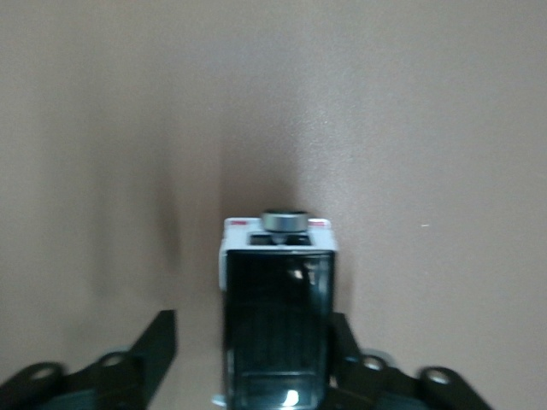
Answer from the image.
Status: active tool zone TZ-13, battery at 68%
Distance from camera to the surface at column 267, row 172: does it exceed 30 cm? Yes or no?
no

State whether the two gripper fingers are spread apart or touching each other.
Spread apart

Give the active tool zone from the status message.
TZ-13

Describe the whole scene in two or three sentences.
A boxy object with a glossy black face, a white top edge and a round metallic piece on top sits near the bottom centre of the view. Black gripper fingers with visible round fasteners reach in on either side of it. The background is a plain beige-grey surface with soft shadows.

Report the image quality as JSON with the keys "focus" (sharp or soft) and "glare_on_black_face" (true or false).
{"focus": "soft", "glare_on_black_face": true}

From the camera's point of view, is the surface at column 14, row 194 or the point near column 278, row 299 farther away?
In this photo, of the point near column 278, row 299 and the surface at column 14, row 194, the more distant one is the surface at column 14, row 194.

